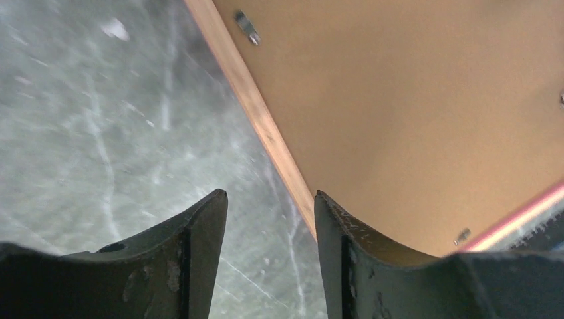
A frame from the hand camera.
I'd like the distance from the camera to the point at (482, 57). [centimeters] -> 26.2 centimeters
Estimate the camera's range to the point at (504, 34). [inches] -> 10.3 inches
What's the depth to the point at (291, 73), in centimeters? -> 21.8 centimeters
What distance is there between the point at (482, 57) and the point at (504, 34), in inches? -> 1.2 inches
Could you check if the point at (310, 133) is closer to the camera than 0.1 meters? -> no
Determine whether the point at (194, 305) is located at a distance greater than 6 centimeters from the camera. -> yes
